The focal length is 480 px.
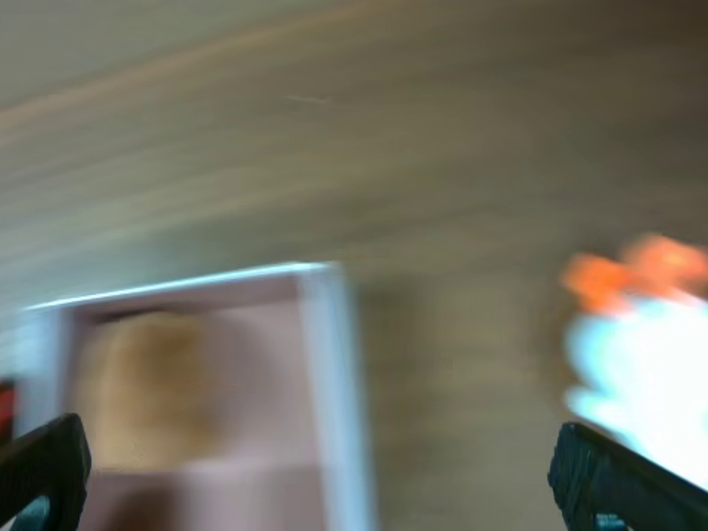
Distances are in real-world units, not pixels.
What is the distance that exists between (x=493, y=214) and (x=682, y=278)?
0.128m

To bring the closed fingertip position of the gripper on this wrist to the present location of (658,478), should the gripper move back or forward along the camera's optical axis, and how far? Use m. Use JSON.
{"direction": "back", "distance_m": 0.023}

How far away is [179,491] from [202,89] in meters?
0.342

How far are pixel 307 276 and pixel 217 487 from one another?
0.171 meters

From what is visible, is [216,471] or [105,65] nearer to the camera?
[216,471]

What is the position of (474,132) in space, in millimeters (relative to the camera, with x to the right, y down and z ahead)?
(94, -105, 383)

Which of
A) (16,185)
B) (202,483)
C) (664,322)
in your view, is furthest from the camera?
(16,185)

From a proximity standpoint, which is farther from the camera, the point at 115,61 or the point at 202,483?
the point at 115,61

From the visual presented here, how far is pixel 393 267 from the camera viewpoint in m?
0.365

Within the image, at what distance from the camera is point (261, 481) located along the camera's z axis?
13.38 inches

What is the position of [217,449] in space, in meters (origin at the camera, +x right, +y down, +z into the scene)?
(-0.101, 0.136, 0.349)

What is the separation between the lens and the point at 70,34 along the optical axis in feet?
1.364

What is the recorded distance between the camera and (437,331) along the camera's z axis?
0.349m

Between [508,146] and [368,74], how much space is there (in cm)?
13.3

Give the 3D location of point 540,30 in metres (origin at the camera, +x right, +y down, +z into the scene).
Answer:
(0.152, -0.192, 0.396)

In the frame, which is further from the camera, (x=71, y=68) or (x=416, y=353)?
(x=71, y=68)

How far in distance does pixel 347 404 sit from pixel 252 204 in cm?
17.9

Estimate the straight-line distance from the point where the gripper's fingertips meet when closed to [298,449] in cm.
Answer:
26.7

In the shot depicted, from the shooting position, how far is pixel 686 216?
13.54 inches

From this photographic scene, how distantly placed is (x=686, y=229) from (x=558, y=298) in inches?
3.93

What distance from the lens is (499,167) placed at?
0.372 metres

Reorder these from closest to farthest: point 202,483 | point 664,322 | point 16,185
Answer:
point 664,322 < point 202,483 < point 16,185

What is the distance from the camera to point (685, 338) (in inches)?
12.23

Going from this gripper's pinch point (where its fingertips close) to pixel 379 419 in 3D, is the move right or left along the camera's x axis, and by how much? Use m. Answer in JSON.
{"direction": "right", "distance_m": 0.023}

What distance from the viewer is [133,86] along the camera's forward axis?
44.7cm

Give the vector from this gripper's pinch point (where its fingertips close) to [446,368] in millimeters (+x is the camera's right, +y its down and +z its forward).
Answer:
(70, 38, 247)

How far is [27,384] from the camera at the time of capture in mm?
385
